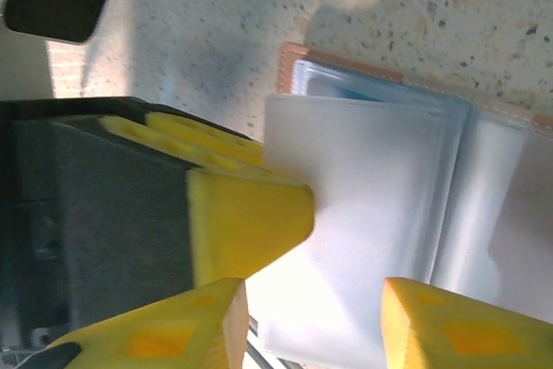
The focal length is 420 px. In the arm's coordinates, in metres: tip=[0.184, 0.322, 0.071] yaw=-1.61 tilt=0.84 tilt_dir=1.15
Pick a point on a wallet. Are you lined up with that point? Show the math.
Wallet: at (466, 193)
Where the gripper would land if it went straight down: (427, 239)
Error right in the image: about 0.010 m
Error up in the image: about 0.015 m
Image right, in the arm's axes = (cos(yaw), sin(yaw)) = (cos(-1.61), sin(-1.61)) = (-0.039, -0.999)
Image up, in the arm's axes = (-sin(yaw), cos(yaw)) = (0.999, -0.039)
Move = error right * image right + error up * image up = 0.010 * (-0.039, -0.999) + 0.015 * (0.999, -0.039) = (0.015, -0.011) m
New position = tip + move = (0.184, 0.322) + (0.015, -0.011) = (0.199, 0.311) m
Distance to move = sqrt(0.015^2 + (-0.011)^2) = 0.019 m
Lined up (within 0.02 m)? 0.019 < 0.02, so yes
